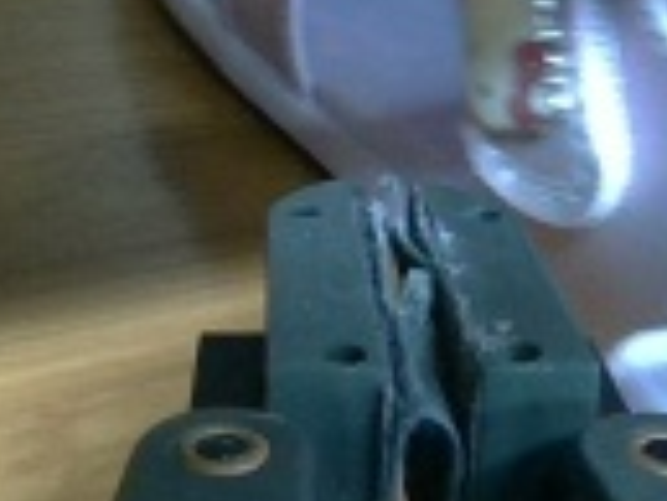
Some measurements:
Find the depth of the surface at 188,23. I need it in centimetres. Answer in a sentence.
The surface at 188,23 appears at a camera distance of 17.0 centimetres.

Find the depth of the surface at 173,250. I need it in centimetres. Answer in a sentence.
The surface at 173,250 appears at a camera distance of 14.5 centimetres.

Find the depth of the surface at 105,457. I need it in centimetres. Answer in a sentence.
The surface at 105,457 appears at a camera distance of 12.0 centimetres.

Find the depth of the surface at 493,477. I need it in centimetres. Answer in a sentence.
The surface at 493,477 appears at a camera distance of 7.6 centimetres.

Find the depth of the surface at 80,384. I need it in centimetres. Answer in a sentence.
The surface at 80,384 appears at a camera distance of 12.7 centimetres.

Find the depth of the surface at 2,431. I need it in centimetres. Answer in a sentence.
The surface at 2,431 appears at a camera distance of 12.0 centimetres.

